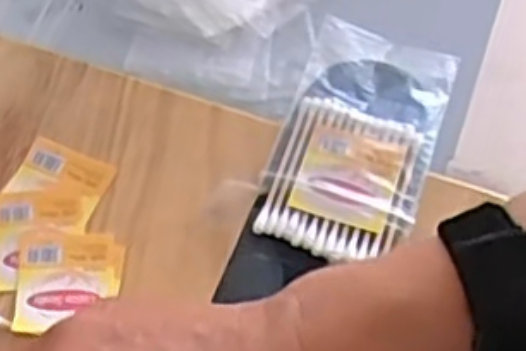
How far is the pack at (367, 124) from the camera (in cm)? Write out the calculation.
Edges: (390, 42), (320, 257)
True span ≈ 9.9 cm
Apparent span = √((390 - 320)² + (257 - 42)²) = 226 px
Focal length ≈ 960 px
Distance = focal length × true span / apparent span = 960 × 9.9 / 226 = 42.1 cm
